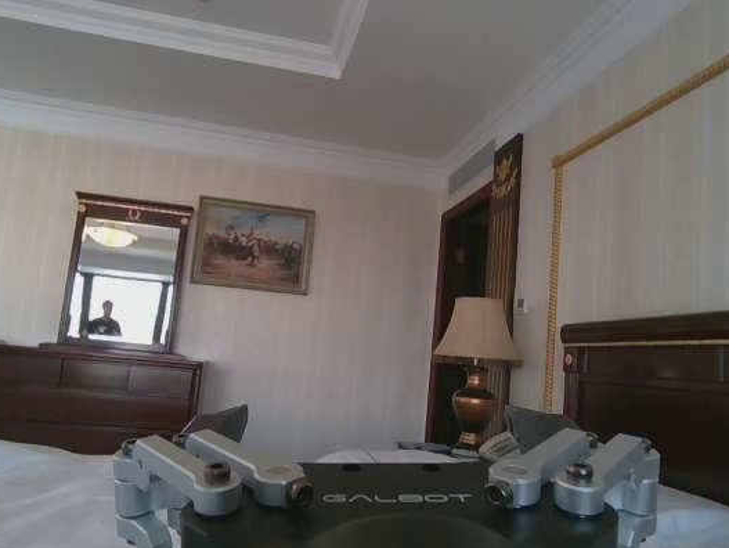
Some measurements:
whats closer to the camera pixel [87, 500] or pixel [695, 253] Answer: pixel [87, 500]
whats closer to the camera pixel [692, 96] or pixel [484, 136] Answer: pixel [692, 96]
whats closer to the camera pixel [285, 58] or pixel [190, 269] Answer: pixel [285, 58]
Estimate how far from the lens pixel [361, 64] is. Report lengths in feet. Answer: 9.4 ft
Distance, pixel [484, 136] to pixel [190, 269] (feet)? Answer: 6.9 ft
What's the 3D distance pixel [87, 500] to pixel [692, 96] (feet)? Answer: 6.9 ft
What's the length of the vector from pixel [285, 58] to pixel [695, 253] (feet)? Answer: 7.2 ft
